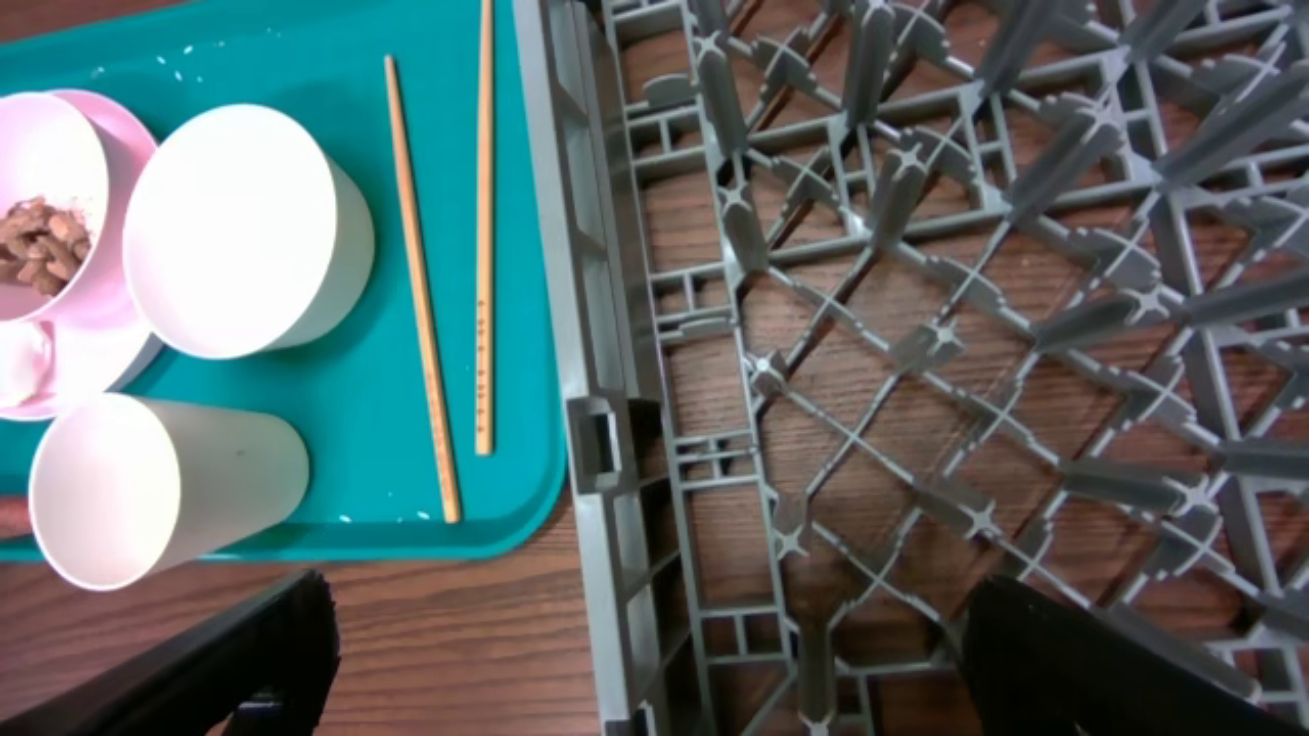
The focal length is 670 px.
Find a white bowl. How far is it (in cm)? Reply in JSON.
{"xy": [248, 234], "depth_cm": 34.3}
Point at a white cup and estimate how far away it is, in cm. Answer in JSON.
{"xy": [166, 477], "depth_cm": 25.5}
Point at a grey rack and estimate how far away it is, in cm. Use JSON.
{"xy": [598, 272], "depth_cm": 23.3}
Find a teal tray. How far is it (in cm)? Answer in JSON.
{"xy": [289, 54], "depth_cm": 36.5}
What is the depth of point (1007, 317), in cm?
25.7
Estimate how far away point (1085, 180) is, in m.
0.265
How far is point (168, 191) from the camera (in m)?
0.324
